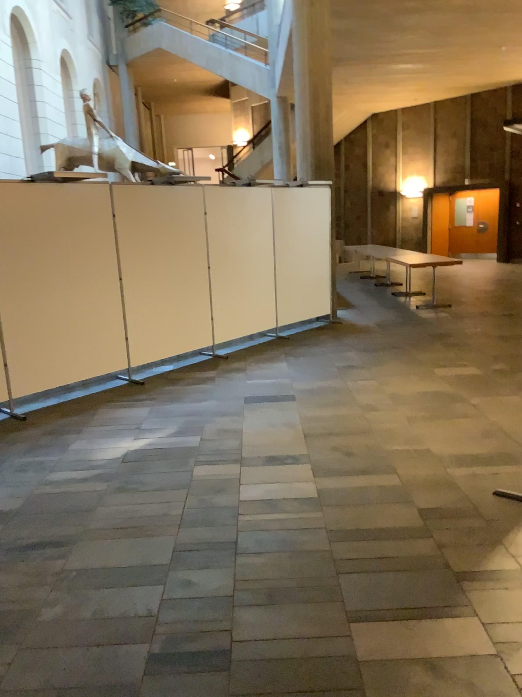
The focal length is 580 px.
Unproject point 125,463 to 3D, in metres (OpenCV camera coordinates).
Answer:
(-0.89, 0.80, 3.82)

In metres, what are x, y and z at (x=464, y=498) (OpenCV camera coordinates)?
(1.12, 0.85, 3.15)

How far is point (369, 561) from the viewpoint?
2619 millimetres

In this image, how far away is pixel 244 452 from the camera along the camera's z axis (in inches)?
155

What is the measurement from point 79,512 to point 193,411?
1.75 meters

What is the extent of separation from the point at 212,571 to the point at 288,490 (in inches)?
33.8

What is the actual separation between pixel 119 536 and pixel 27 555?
17.3 inches

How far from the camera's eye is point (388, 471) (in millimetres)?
3527

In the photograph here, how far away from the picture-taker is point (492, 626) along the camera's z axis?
218 centimetres

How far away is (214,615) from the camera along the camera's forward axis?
231 centimetres

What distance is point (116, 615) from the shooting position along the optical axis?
233 centimetres

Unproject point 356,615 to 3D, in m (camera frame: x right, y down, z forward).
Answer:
(0.38, 1.07, 2.27)

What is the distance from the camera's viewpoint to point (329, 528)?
2.91m

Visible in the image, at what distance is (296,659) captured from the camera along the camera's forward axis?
2.06 meters

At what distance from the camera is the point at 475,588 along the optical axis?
2.40 m
